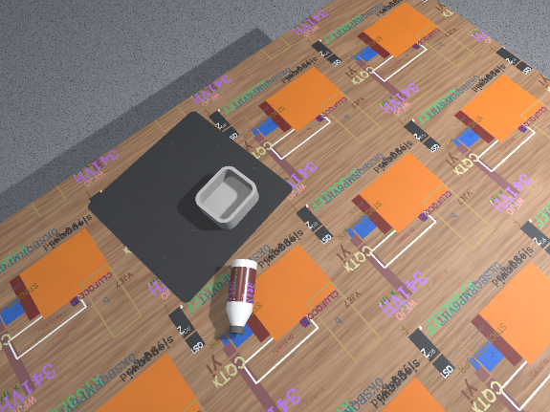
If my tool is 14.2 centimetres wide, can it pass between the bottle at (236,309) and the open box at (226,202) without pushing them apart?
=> No
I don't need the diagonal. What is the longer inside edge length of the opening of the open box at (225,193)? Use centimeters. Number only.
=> 9.9
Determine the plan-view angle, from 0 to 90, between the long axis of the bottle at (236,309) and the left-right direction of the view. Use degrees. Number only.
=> 85
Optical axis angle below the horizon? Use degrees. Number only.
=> 68
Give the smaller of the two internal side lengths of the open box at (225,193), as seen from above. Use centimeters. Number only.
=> 8.4
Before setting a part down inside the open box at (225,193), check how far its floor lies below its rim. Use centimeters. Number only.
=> 3.8
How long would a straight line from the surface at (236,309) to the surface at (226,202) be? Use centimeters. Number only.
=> 24.6
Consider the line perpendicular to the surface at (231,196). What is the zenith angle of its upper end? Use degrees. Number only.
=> 0
